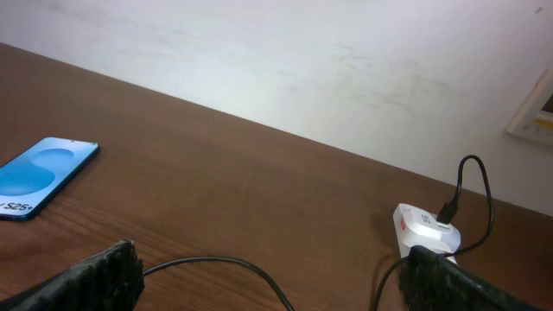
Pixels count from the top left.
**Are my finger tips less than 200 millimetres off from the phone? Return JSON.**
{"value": false}

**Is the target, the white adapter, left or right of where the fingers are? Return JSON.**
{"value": "right"}

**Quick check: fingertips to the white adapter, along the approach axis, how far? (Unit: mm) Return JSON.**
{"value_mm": 197}

